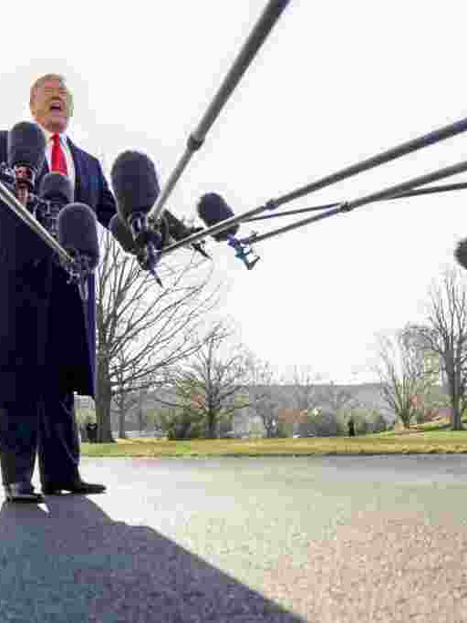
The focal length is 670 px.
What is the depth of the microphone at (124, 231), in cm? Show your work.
Edge pixels: (111, 219), (136, 251)
Real size parallel to the image plane ≈ 20.6 cm
Size in the image = sqrt((136 - 111)^2 + (251 - 219)^2) = 41 px
Distance from the camera = focal length * real size / size in the image = 670 * 20.6 / 41 = 336.6 cm
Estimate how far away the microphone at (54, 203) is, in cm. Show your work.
Edge pixels: (53, 172), (53, 234)
Real size parallel to the image plane ≈ 31.2 cm
Size in the image = 234 - 172 = 62 px
Distance from the camera = focal length * real size / size in the image = 670 * 31.2 / 62 = 337.2 cm
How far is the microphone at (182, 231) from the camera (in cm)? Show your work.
Edge pixels: (165, 210), (210, 258)
Real size parallel to the image plane ≈ 33.8 cm
Size in the image = sqrt((210 - 165)^2 + (258 - 210)^2) = 66 px
Distance from the camera = focal length * real size / size in the image = 670 * 33.8 / 66 = 343.1 cm
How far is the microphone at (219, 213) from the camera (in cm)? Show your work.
Edge pixels: (202, 195), (232, 238)
Real size parallel to the image plane ≈ 27.8 cm
Size in the image = sqrt((232 - 202)^2 + (238 - 195)^2) = 52 px
Distance from the camera = focal length * real size / size in the image = 670 * 27.8 / 52 = 358.2 cm
